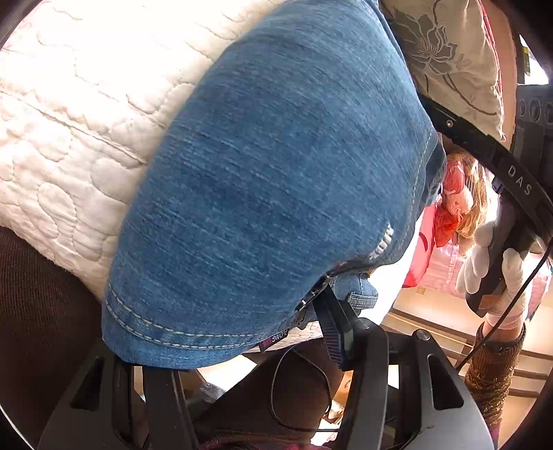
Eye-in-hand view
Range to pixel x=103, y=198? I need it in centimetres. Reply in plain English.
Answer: The distance between the lens and pixel x=103, y=198 is 6.7 centimetres.
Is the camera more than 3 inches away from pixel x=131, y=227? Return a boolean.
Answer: False
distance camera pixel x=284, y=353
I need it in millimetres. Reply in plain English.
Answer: Pixel x=284, y=353 appears at a camera distance of 310 millimetres.
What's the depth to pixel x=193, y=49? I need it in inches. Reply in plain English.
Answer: The range from the camera to pixel x=193, y=49 is 2.4 inches.
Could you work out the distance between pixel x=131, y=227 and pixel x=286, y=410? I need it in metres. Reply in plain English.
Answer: A string stretched from pixel x=131, y=227 to pixel x=286, y=410 would measure 0.304 metres.
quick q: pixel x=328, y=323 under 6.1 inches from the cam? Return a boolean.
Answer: True
